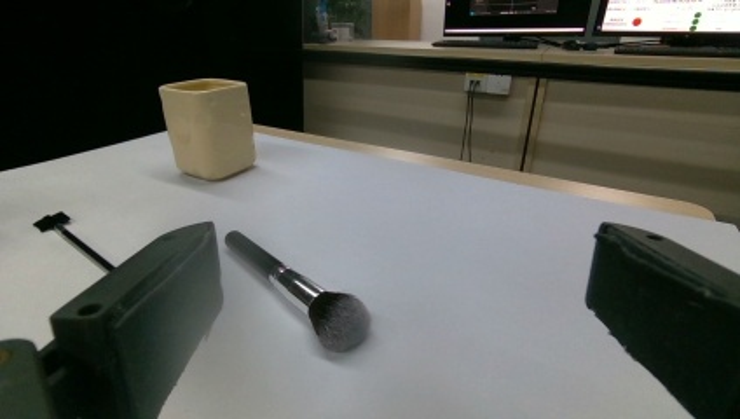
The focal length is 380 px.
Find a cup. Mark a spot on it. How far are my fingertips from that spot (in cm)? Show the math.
Where the fingertips would meet: pixel (398, 230), depth ≈ 11.2 cm
Cup: pixel (206, 109), depth ≈ 42.4 cm
Ahead = object depth - fingertip depth = 42.4 - 11.2 = 31.2 cm
Right of the fingertips ≈ -19.1 cm
Down from the fingertips ≈ -11.8 cm
Distance = √(ahead² + right² + down²) = √(31.2² + (-19.1)² + (-11.8)²) = 38.4 cm
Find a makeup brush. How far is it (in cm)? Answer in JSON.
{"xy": [337, 313], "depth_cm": 22.3}
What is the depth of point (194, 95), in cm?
41.3
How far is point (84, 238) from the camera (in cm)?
34.7
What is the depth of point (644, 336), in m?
0.073
